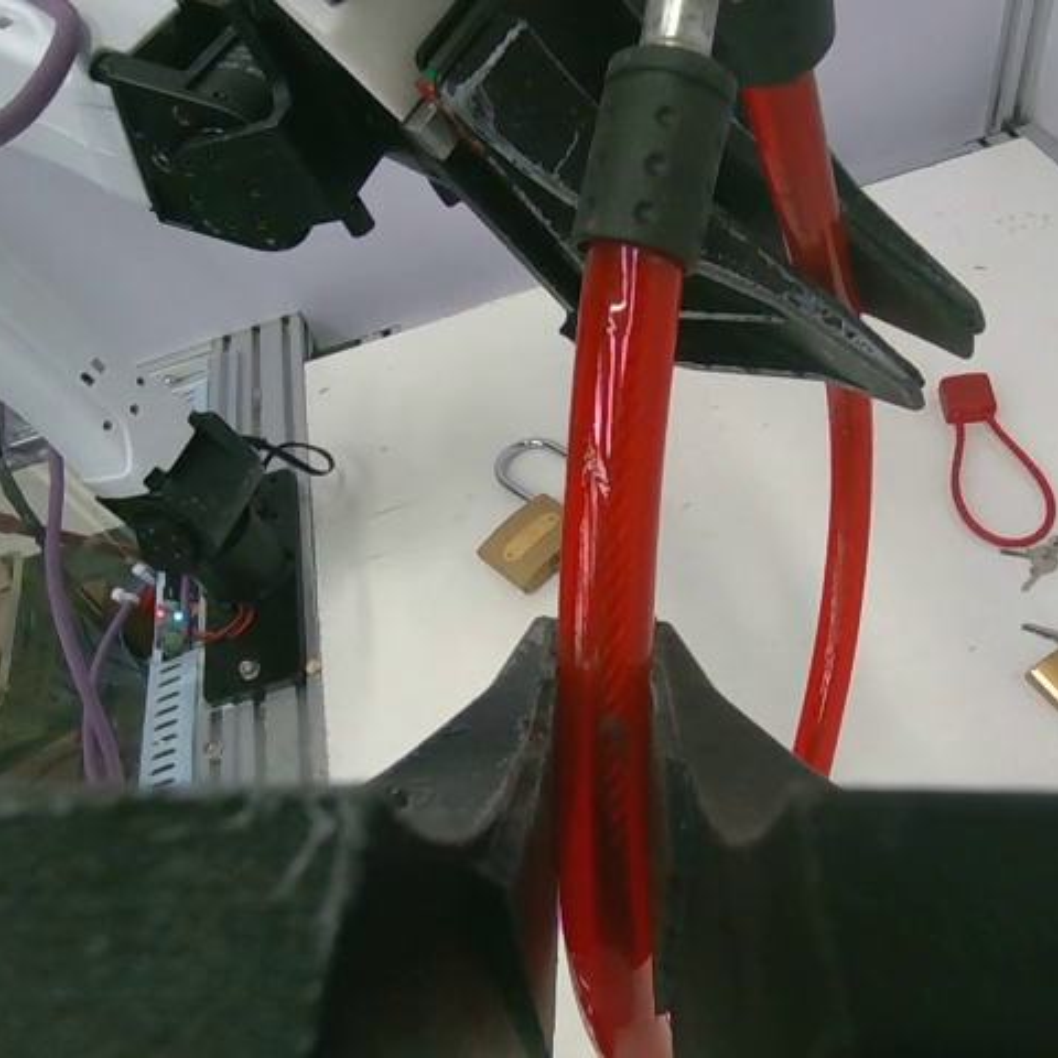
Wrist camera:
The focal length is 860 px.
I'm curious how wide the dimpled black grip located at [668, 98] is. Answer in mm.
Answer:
17 mm
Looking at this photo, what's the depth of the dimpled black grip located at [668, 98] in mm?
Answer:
109 mm
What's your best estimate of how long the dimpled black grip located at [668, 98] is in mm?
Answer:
25 mm
